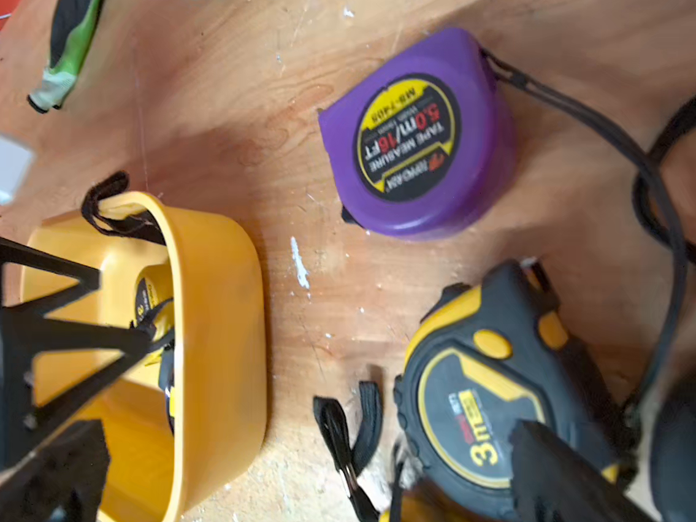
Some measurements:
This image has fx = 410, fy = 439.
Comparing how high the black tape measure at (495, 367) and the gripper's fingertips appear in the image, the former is higher.
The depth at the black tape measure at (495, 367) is 5 inches.
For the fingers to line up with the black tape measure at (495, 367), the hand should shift 2 inches right.
